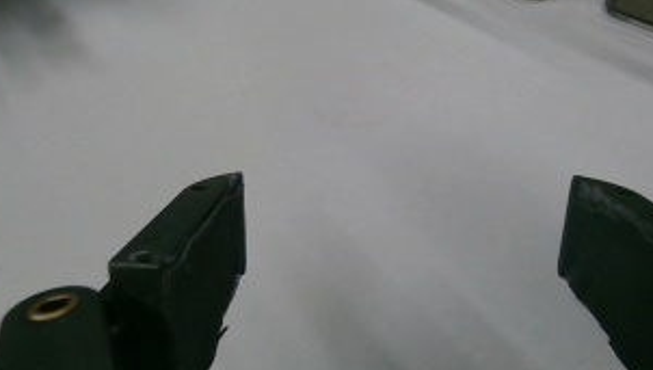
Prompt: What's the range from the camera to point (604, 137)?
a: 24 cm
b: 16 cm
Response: b

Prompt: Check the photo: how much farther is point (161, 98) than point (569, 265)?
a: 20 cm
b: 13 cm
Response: b

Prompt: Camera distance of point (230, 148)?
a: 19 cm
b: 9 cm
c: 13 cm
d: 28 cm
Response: a

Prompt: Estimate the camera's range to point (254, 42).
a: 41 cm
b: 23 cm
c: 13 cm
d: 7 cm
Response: b

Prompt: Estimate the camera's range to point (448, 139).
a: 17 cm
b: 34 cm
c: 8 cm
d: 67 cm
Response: a

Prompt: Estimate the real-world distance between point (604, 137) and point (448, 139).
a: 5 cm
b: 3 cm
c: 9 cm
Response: a

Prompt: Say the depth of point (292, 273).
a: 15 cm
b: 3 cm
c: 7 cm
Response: a

